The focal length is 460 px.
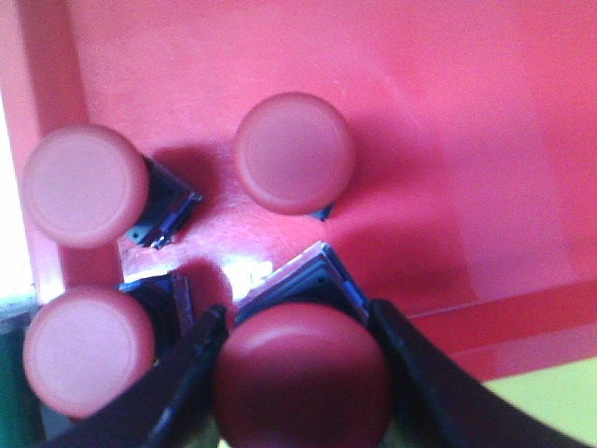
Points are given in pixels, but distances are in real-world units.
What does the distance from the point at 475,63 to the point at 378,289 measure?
0.384 ft

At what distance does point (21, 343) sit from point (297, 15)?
0.590 ft

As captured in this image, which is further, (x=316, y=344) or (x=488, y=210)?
(x=488, y=210)

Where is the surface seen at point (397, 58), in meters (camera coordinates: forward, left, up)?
(0.220, -0.049, 0.074)

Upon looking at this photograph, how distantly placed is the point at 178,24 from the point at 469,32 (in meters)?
0.139

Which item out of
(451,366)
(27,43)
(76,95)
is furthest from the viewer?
(76,95)

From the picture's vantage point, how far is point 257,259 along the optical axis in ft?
0.709

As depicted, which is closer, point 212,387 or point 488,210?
point 212,387

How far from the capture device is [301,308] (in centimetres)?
9.0

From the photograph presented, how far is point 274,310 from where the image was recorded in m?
0.091

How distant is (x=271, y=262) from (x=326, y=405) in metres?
0.135

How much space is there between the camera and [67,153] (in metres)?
0.141

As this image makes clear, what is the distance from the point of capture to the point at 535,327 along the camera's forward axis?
0.190m

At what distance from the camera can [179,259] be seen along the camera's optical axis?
0.216m

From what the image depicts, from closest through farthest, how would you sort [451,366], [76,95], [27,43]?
[451,366]
[27,43]
[76,95]

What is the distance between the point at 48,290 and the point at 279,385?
141mm

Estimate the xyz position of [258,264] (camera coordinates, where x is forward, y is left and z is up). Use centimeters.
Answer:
(21.6, 1.7, -2.4)

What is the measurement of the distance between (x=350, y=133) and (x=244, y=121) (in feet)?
0.109

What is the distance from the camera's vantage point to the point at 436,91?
0.220 m

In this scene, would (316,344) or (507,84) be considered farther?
(507,84)

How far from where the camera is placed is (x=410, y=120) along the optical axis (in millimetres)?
219

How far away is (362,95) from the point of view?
0.721 ft

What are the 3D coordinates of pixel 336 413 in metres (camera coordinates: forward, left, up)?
(0.082, -0.007, -0.036)
